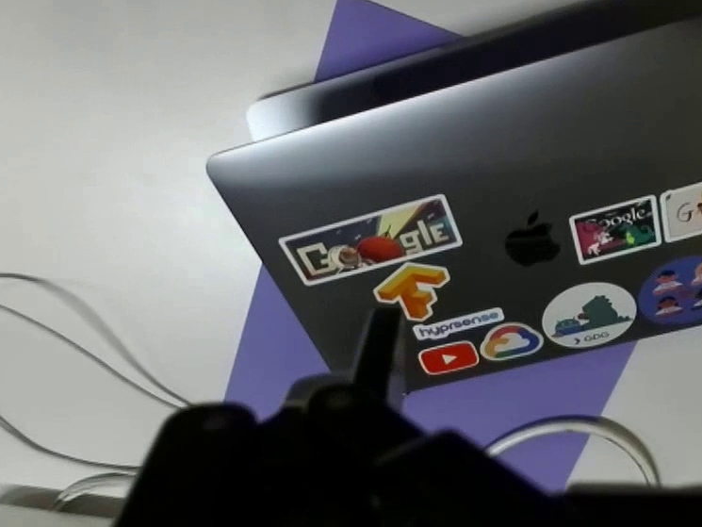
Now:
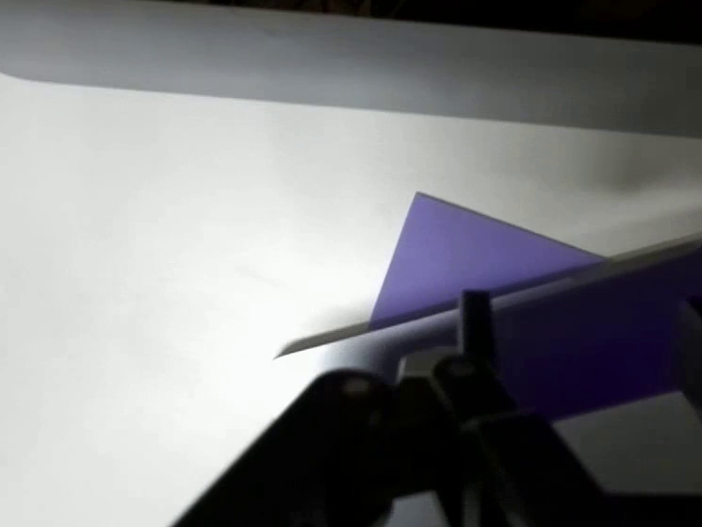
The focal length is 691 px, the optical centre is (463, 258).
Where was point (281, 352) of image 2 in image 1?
[257, 100]
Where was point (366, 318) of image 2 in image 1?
[311, 78]
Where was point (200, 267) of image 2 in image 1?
[202, 41]
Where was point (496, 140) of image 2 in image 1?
out of view
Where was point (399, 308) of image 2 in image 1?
[332, 71]
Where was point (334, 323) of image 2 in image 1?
[291, 81]
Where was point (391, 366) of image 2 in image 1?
[328, 108]
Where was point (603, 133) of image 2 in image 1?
out of view
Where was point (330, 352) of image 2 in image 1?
[288, 99]
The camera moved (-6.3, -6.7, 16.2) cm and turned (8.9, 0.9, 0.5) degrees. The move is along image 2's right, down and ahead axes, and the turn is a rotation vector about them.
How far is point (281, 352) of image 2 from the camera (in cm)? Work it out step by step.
Same point in image 1: (257, 100)
Lens distortion: small
Without the rotation = (257, 100) rotated by (-8.9, -0.9, -0.5) degrees = (249, 211)
Parallax in y = 211 - 352 = -141 px
Pixels from centre = 211 - 258 = -47 px
Depth = (focal length * move down - pixels from centre * move ahead) / parallax = (691 * (-6.7) - (-47) * 16.2) / (-141) = (-4629.7 - (-761.4)) / (-141) = -3868.3 / (-141) = 27.4 cm
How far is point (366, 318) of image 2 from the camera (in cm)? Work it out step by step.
Same point in image 1: (311, 78)
Lens distortion: small
Without the rotation = (311, 78) rotated by (-8.9, -0.9, -0.5) degrees = (303, 190)
Parallax in y = 190 - 318 = -128 px
Pixels from centre = 190 - 258 = -68 px
Depth = (focal length * move down - pixels from centre * move ahead) / parallax = (691 * (-6.7) - (-68) * 16.2) / (-128) = (-4629.7 - (-1101.6)) / (-128) = -3528.1 / (-128) = 27.6 cm
